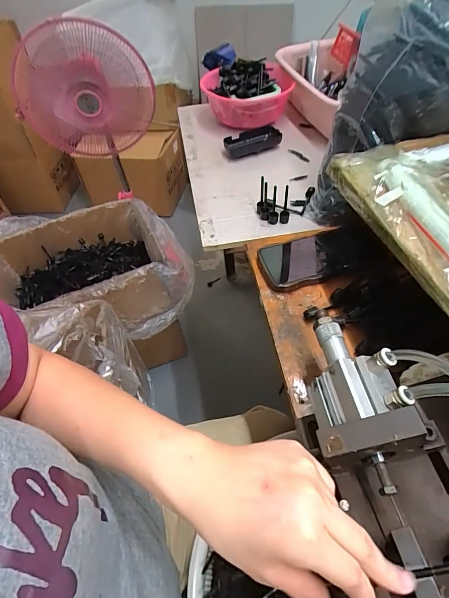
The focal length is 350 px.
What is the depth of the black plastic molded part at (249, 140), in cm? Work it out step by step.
Opposite edges: (224, 150), (282, 134)
Physical size ≈ 11.7 cm
Apparent size = sqrt((282 - 224)^2 + (150 - 134)^2) = 60 px
Distance from the camera = focal length * physical size / apparent size = 350 * 11.7 / 60 = 68.2 cm
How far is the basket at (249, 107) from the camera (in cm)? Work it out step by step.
Opposite edges: (199, 85), (295, 85)
Physical size ≈ 19.6 cm
Apparent size = 295 - 199 = 96 px
Distance from the camera = focal length * physical size / apparent size = 350 * 19.6 / 96 = 71.5 cm
